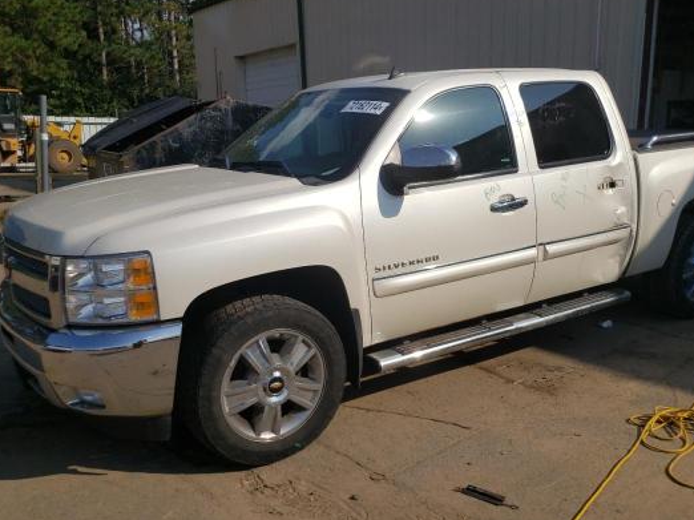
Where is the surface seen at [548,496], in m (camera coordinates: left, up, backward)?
(-0.95, -1.12, -3.35)

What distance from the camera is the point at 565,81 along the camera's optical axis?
4885mm

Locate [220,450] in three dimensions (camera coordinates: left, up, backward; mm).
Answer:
(617, -925, -3511)

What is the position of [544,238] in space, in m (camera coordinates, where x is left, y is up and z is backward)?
(-1.26, 0.13, -4.55)

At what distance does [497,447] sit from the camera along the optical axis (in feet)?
12.6

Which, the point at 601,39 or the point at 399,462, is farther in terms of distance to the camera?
the point at 601,39

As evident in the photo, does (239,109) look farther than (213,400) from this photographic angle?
Yes

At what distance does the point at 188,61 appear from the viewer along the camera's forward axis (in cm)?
4247

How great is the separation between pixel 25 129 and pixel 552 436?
2472cm

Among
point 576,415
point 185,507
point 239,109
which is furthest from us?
point 239,109

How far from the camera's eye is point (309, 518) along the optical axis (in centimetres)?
325

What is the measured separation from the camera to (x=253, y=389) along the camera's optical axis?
140 inches

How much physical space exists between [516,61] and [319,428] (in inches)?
301

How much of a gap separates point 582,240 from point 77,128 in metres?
24.5

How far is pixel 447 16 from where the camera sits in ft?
36.6

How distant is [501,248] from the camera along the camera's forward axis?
4.35 meters

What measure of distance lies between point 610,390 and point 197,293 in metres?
2.79

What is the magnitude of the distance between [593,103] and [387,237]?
2.14 m

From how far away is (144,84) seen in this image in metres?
40.3

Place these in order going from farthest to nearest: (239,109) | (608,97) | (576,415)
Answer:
1. (239,109)
2. (608,97)
3. (576,415)

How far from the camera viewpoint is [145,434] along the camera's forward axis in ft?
11.1

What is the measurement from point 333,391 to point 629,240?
263 cm

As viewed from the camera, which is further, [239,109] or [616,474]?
[239,109]
